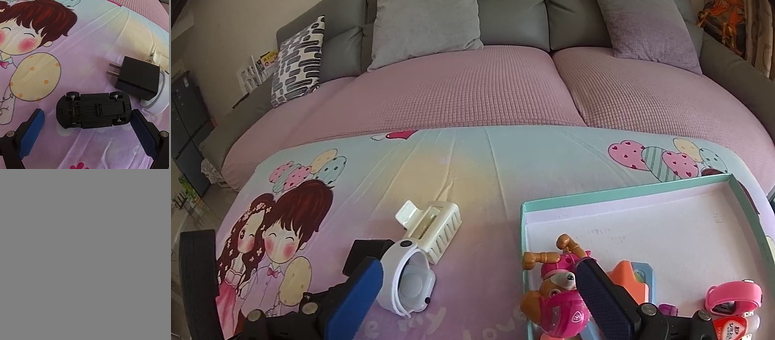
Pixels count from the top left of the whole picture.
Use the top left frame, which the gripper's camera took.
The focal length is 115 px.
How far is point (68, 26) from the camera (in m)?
0.163
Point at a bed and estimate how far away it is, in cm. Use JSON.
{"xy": [87, 147], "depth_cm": 10.7}
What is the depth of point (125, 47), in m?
0.172
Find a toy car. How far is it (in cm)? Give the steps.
Location: (93, 110)
Edge pixels: (93, 93), (93, 128)
Apparent size = 128 − 93 = 35 px
Real size ≈ 3.3 cm
Distance from the camera = focal length × real size ÷ apparent size = 115 × 3.3 ÷ 35 = 10.8 cm
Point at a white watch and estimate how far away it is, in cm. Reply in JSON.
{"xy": [162, 98], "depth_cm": 10.9}
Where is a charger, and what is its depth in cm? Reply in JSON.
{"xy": [137, 78], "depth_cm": 12.2}
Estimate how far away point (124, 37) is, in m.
0.182
